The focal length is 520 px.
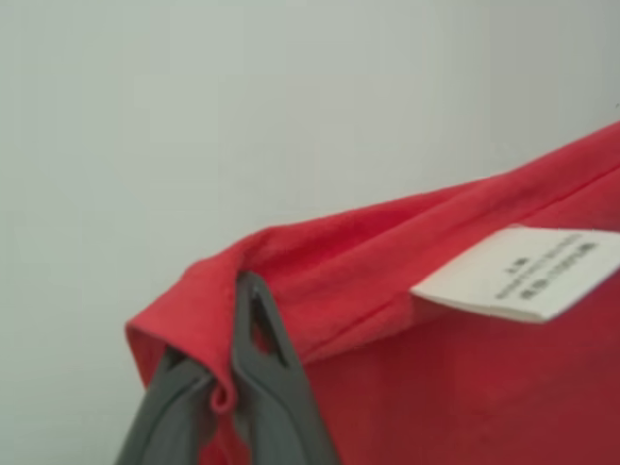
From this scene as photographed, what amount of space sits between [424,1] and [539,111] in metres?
0.21

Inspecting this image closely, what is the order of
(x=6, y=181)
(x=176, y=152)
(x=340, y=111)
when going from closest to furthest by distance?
(x=6, y=181) < (x=176, y=152) < (x=340, y=111)

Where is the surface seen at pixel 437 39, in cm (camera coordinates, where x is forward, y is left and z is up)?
(61.4, -13.9, 21.4)

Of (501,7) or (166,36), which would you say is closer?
(166,36)

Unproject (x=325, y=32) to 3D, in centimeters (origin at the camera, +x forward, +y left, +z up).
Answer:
(55.7, -1.5, 20.9)

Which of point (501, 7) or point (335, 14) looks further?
point (501, 7)

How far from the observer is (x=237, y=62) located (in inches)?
20.60

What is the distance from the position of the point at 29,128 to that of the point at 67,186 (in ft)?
0.21

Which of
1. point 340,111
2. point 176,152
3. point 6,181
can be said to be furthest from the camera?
point 340,111

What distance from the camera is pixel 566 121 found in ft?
2.35

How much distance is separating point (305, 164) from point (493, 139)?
0.809 ft

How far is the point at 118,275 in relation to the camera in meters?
0.51

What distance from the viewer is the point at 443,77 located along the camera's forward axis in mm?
627

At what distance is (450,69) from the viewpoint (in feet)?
2.06

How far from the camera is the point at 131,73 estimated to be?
18.91 inches

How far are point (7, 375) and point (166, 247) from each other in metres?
0.20

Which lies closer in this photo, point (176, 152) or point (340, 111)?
point (176, 152)

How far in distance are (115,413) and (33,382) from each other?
0.307 feet

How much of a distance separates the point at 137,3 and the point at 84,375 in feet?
1.23

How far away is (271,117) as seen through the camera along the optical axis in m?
0.55

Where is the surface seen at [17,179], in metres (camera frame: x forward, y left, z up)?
(0.449, 0.272, 0.050)

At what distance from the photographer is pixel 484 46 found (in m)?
0.64

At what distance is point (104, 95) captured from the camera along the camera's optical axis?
1.551 feet
